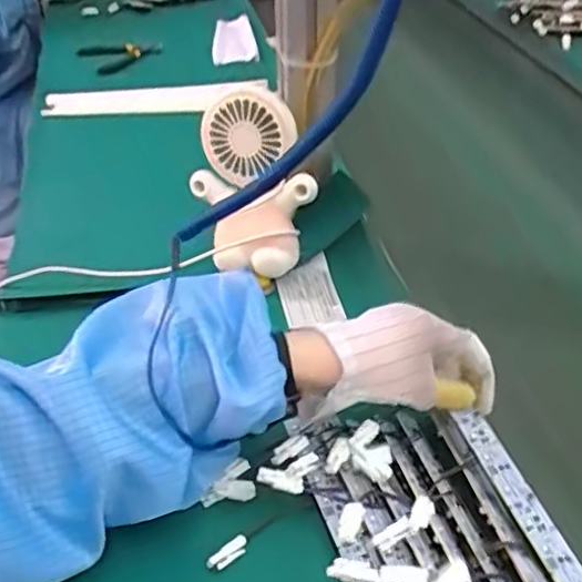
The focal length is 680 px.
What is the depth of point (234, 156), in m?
0.532
